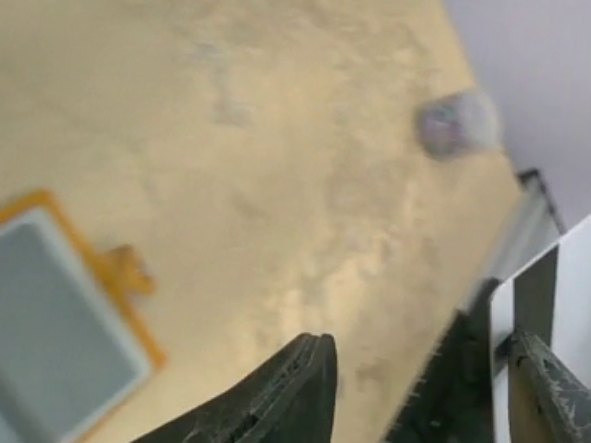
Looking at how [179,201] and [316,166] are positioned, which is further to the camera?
[316,166]

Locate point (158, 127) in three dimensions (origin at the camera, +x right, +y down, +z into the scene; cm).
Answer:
(-7.2, -5.2, 41.4)

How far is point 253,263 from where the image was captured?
444mm

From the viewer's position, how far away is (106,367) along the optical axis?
358 mm

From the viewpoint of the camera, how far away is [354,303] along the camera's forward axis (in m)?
0.51

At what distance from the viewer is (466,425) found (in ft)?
1.84

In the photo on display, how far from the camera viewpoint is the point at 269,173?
470mm

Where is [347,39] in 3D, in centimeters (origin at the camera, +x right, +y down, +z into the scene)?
(4.3, -14.6, 56.9)

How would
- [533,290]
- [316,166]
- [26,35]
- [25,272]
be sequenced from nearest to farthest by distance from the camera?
1. [533,290]
2. [25,272]
3. [26,35]
4. [316,166]

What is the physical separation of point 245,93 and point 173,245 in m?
0.12

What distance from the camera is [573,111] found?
0.72m

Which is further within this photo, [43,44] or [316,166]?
[316,166]

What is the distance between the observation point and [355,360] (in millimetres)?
496

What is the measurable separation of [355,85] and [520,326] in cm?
43.8

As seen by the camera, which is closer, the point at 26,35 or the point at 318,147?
the point at 26,35

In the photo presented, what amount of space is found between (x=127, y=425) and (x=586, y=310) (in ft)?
0.86

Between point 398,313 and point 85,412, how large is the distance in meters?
0.26

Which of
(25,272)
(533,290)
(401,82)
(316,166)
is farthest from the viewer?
(401,82)

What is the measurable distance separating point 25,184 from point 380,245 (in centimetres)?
26.9

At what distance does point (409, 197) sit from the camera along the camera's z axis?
59.0 centimetres

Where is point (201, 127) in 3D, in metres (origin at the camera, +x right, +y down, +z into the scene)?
(-0.053, -0.055, 0.437)

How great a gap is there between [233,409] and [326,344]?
0.132ft

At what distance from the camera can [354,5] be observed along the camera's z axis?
587 mm
